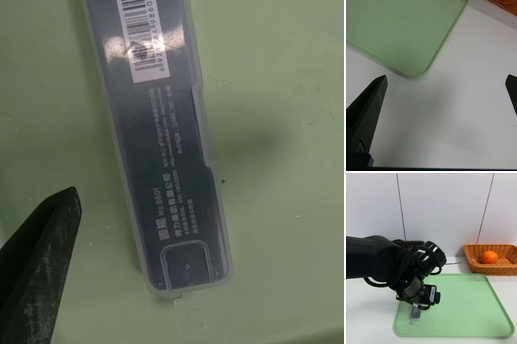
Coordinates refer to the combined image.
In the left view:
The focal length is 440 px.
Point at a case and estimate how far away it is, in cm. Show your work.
Position in the image: (161, 140)
Endpoints: (114, 134), (203, 118)
Span in the image = sqrt((203 - 114)^2 + (134 - 118)^2) = 90 px
Physical span ≈ 3.2 cm
Distance = focal length * physical span / span in the image = 440 * 3.2 / 90 = 15.6 cm
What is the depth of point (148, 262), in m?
0.171
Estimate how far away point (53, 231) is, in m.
0.103
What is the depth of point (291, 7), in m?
0.163
